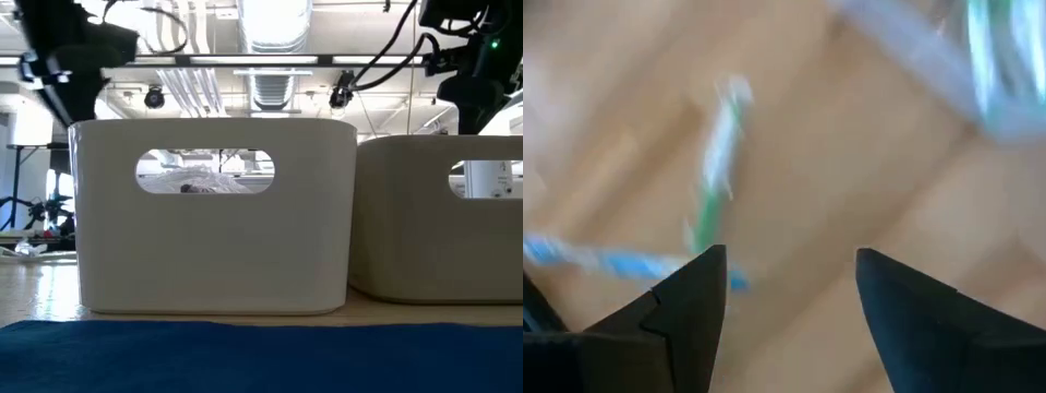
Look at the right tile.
Operator: What is the lateral distance, with direction, from the gripper tips to the green brush seen at column 716, row 164? Roughly is fine.
Robot: Left: 0.04 meters
Operator: How far in front of the end effector tip, along its axis, is the green brush seen at column 716, row 164? Roughly is fine.
Robot: 0.15 meters
